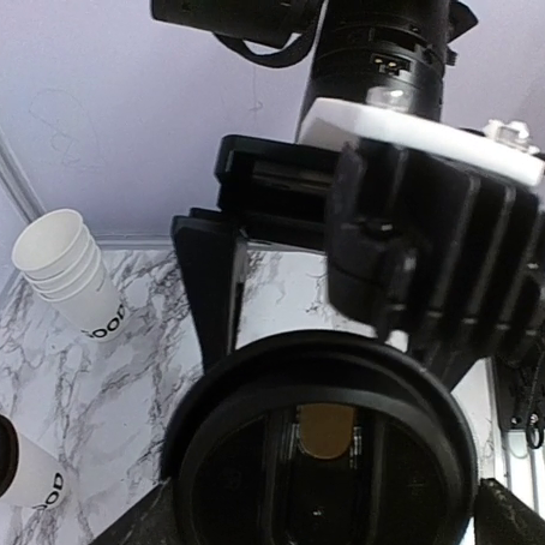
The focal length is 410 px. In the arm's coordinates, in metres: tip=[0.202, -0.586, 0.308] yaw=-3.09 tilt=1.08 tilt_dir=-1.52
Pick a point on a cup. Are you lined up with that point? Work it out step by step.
Cup: pixel (53, 243)
Going straight down, the gripper lands at: (327, 511)
Error right in the picture ≈ -0.292 m
Error up in the picture ≈ 0.256 m
Picture right, in the arm's axes = (cos(yaw), sin(yaw)) = (cos(-3.09), sin(-3.09)) = (-0.999, -0.052)
Picture up, in the arm's axes = (-sin(yaw), cos(yaw)) = (0.052, -0.999)
Move = error right * picture right + error up * picture up = -0.292 * (-0.999, -0.052) + 0.256 * (0.052, -0.999) = (0.305, -0.241) m
New position = tip + move = (0.202, -0.586) + (0.305, -0.241) = (0.507, -0.827) m
Length of the move = sqrt(0.305^2 + (-0.241)^2) = 0.389 m
Lined up (within 0.02 m)? 0.389 >= 0.02, so no
